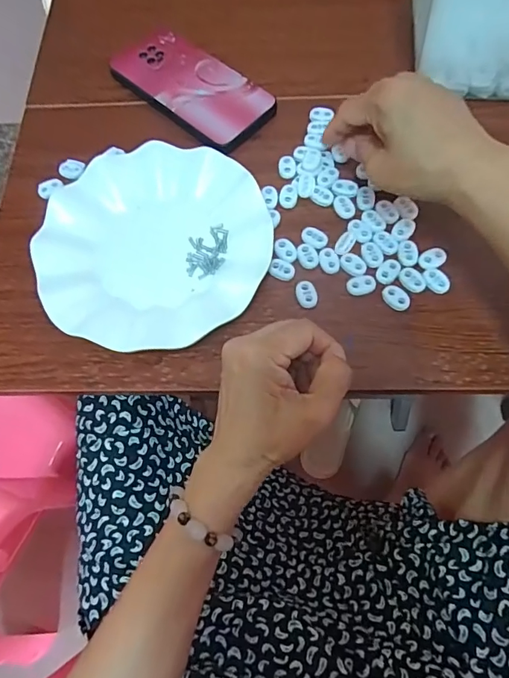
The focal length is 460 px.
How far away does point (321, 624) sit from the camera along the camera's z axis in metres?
0.419

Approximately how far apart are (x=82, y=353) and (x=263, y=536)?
0.942ft

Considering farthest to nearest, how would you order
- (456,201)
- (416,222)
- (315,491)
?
(315,491), (416,222), (456,201)

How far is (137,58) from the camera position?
1.487 feet

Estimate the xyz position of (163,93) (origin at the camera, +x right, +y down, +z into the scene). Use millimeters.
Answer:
(-86, -234, 432)

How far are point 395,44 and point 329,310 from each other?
29.7 centimetres

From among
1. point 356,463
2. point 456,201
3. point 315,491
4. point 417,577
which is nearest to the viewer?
point 456,201

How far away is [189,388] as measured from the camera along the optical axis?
345 millimetres

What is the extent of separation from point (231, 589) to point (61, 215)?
0.370m

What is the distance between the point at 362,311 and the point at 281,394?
113mm

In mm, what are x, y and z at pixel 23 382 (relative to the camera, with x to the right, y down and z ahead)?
(-181, 34, 357)

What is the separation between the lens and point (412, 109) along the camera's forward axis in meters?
0.300

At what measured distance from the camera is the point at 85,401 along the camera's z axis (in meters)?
0.457

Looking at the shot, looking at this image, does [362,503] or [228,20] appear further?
[362,503]

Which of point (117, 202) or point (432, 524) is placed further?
point (432, 524)

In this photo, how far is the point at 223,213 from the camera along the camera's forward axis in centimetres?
38.4

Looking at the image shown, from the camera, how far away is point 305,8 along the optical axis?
0.493m

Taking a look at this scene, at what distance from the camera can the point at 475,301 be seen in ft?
1.160

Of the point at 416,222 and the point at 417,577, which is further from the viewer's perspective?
the point at 417,577

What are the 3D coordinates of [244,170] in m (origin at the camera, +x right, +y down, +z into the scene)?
(-0.008, -0.140, 0.379)

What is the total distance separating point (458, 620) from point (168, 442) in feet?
0.988

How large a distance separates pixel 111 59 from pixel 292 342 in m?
0.365

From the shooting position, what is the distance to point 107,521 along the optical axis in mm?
414
